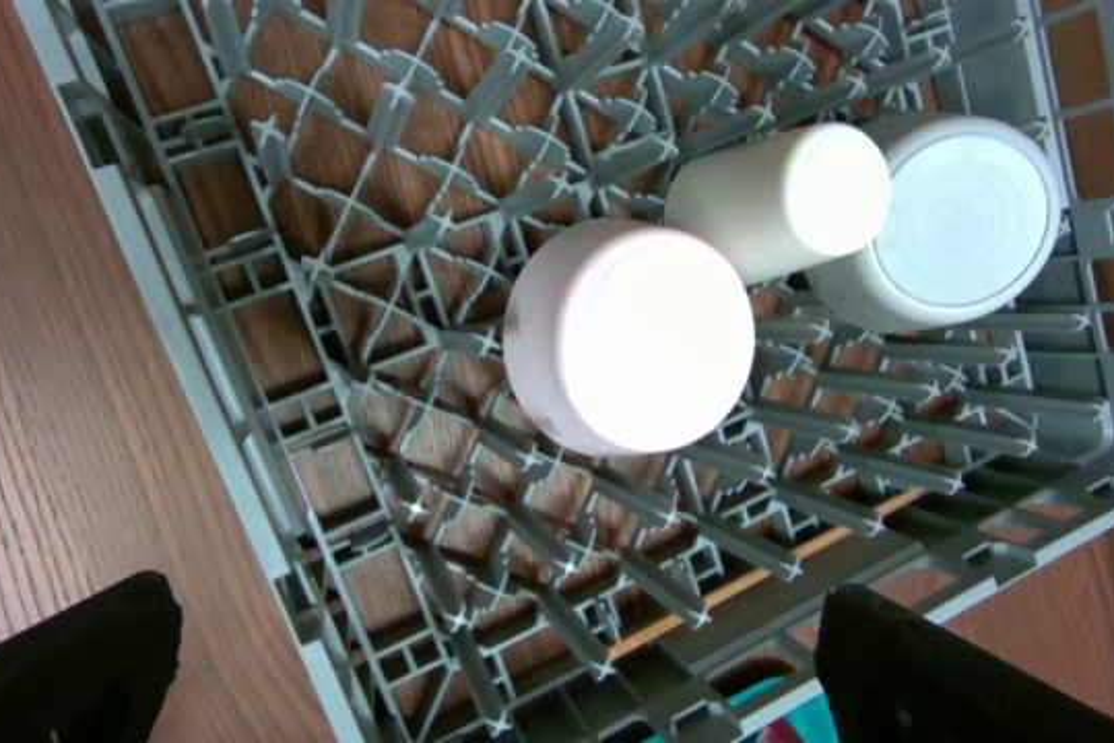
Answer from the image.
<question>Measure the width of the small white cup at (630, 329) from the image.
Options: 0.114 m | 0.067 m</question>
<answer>0.114 m</answer>
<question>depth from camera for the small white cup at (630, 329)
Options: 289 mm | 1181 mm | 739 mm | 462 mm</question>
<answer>289 mm</answer>
